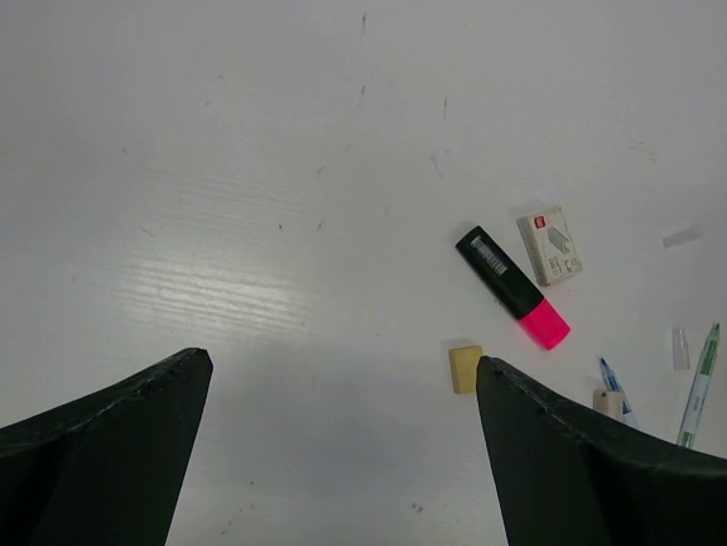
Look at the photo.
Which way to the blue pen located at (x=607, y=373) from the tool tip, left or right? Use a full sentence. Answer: Horizontally, the blue pen located at (x=607, y=373) is offset from the gripper to the right.
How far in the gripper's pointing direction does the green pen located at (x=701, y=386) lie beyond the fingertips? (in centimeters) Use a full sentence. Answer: To be level with the green pen located at (x=701, y=386), the gripper must still advance 12.4 centimeters.
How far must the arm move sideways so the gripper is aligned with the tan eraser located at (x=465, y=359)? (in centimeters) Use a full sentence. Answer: Relative to the jaws, the side-to-side position of the tan eraser located at (x=465, y=359) is 8.0 centimeters right.
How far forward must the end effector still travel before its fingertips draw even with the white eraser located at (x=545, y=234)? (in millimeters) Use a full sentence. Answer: In the gripper's forward direction, the gap from the tips to the white eraser located at (x=545, y=234) measures 194 millimeters.
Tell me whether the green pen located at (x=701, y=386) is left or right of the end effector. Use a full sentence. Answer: The green pen located at (x=701, y=386) lies to the gripper's right.
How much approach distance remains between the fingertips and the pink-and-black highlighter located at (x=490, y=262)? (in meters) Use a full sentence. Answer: The forward distance from the fingertips along the gripper's pointing direction to the pink-and-black highlighter located at (x=490, y=262) is 0.173 meters.
